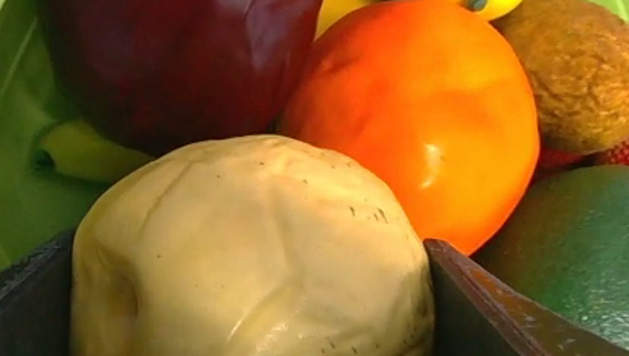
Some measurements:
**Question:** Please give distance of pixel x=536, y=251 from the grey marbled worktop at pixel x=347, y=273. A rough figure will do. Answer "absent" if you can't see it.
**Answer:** absent

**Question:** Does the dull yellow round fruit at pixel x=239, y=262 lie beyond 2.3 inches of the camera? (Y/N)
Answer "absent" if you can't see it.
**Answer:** Y.

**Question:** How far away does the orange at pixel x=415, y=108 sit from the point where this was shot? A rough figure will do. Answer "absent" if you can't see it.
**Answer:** 7 inches.

